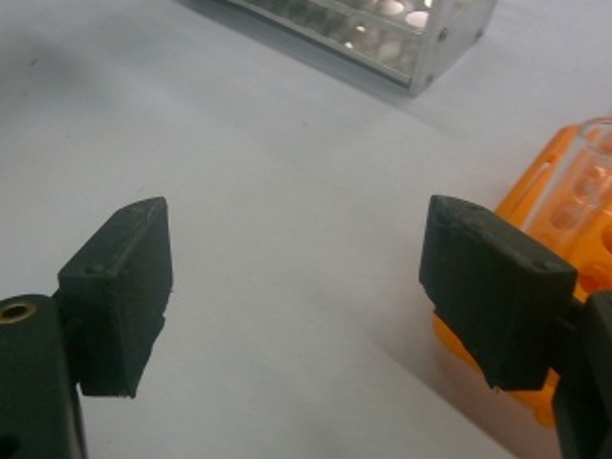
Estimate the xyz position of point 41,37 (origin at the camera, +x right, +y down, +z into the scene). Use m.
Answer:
(-0.228, -0.166, 0.336)

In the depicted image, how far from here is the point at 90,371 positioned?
0.071 metres

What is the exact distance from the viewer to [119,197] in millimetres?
239

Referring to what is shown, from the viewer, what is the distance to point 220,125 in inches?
10.85

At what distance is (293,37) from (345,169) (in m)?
0.148

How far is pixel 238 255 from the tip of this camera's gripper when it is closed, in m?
0.112

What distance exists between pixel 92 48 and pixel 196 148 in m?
0.157

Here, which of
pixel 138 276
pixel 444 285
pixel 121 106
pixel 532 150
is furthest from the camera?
pixel 121 106

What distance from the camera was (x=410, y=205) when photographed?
0.239 m

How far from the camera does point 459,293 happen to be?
0.093 metres

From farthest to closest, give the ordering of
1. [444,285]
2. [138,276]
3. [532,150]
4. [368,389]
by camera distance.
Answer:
[532,150] > [368,389] > [444,285] > [138,276]

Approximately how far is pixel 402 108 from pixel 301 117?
68mm

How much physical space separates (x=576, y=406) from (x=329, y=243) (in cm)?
15.6

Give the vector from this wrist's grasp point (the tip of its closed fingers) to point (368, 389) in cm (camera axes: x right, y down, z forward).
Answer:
(2.8, 6.2, 6.9)

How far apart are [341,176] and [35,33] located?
1.004 ft

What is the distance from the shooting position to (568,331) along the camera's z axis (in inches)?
2.98

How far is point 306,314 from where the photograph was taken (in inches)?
7.89

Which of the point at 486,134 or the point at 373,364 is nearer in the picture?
the point at 373,364

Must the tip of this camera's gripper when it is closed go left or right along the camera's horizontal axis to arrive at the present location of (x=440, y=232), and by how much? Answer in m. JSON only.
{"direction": "right", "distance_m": 0.033}

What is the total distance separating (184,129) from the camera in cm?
27.3

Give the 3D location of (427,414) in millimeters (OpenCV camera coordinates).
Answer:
(50, 77, 177)

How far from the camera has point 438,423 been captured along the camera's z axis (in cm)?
17.5

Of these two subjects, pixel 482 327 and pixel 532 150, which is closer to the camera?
pixel 482 327

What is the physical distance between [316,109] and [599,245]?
7.06 inches

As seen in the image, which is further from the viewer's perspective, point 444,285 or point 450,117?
point 450,117

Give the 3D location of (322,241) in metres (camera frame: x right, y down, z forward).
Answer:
(0.008, 0.007, 0.224)

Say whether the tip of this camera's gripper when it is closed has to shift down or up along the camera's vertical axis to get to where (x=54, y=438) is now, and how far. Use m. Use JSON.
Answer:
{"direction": "down", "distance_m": 0.017}
